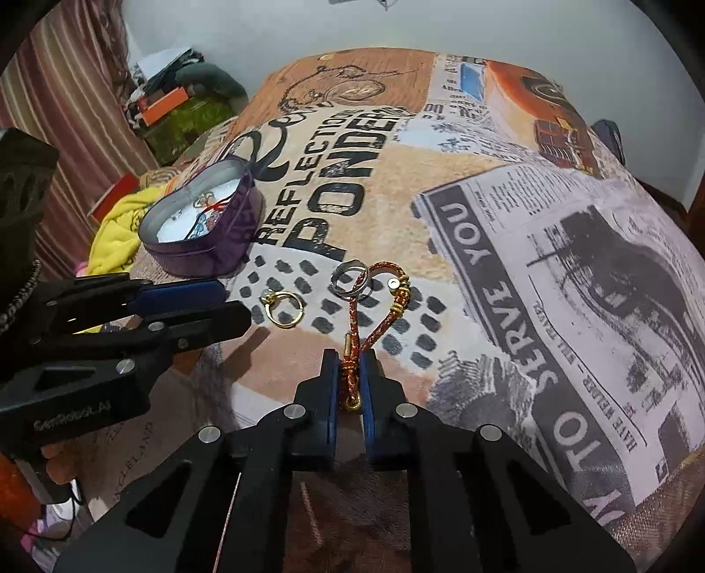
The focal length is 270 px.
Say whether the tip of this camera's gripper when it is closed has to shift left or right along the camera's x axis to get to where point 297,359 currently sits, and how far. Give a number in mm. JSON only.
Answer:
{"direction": "left", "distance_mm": 24}

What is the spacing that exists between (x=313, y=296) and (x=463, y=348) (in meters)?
0.08

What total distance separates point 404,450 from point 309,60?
0.79 metres

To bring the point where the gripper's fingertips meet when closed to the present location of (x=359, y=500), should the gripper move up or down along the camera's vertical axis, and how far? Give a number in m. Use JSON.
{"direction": "down", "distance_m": 0.050}

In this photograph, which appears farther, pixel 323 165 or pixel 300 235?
pixel 323 165

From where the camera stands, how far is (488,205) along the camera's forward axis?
15.0 centimetres

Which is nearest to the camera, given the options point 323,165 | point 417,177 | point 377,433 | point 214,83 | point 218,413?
point 377,433

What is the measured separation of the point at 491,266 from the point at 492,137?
0.650 feet

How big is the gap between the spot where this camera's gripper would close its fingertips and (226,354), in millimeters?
65

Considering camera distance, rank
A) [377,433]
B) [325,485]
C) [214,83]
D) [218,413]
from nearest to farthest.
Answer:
[377,433] < [325,485] < [218,413] < [214,83]

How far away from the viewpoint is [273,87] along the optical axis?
484 millimetres

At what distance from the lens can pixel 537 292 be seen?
0.405 ft

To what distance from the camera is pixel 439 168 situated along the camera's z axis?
0.547ft

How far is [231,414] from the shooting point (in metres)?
0.12

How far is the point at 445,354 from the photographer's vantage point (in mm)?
120

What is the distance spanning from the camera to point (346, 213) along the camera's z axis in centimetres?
17.2

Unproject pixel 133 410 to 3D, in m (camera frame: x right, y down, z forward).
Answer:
(-0.067, 0.038, 0.061)

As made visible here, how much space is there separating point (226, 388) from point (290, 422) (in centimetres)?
6.8

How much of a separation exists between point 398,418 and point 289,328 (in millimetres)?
82

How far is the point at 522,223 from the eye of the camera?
0.459 ft

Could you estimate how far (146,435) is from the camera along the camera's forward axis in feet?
0.35

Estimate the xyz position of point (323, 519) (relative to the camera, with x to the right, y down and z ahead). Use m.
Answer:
(-0.008, 0.095, 0.083)

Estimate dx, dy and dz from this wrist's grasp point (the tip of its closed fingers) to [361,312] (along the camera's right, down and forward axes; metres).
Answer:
(0.008, -0.026, 0.011)

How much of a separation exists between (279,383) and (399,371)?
57mm

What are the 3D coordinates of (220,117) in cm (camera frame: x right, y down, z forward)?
(-78.3, -110.6, 133.3)

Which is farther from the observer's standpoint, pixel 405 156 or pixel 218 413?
pixel 405 156

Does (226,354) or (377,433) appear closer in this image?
(377,433)
